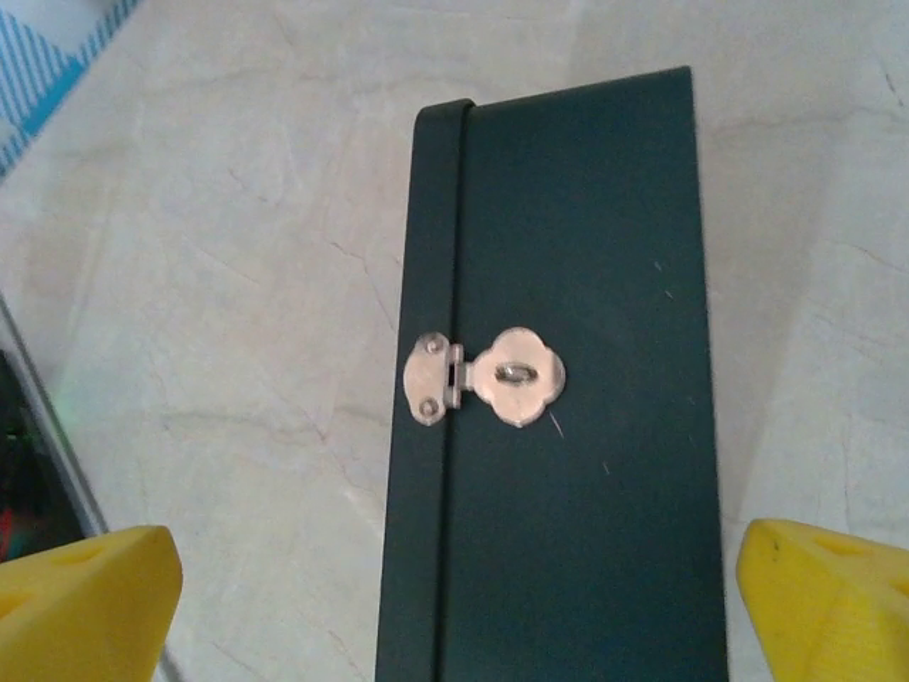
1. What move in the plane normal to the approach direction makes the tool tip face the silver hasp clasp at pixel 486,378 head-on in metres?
Right by 0.008 m; up by 0.005 m.
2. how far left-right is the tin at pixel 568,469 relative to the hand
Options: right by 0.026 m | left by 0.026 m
right by 0.026 m
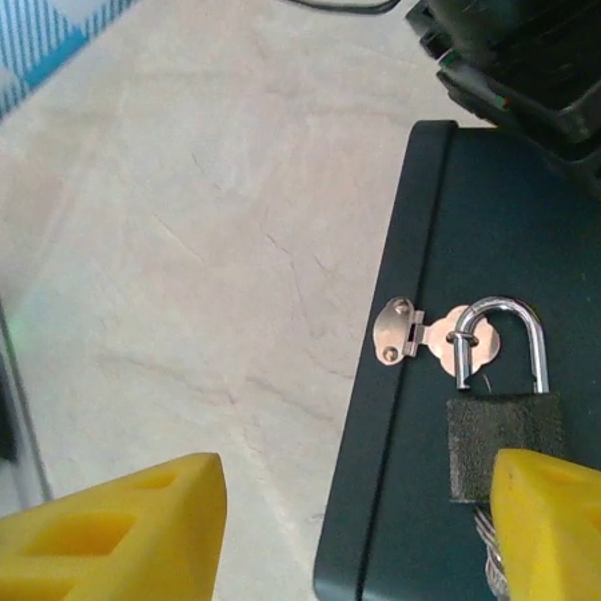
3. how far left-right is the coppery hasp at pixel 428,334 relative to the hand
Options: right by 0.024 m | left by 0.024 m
right by 0.024 m
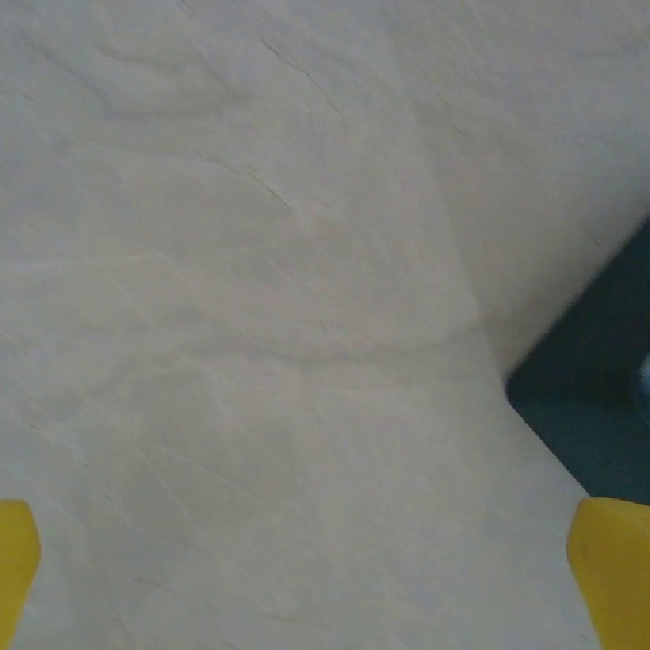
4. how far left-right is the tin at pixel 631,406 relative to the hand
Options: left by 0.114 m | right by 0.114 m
right by 0.114 m
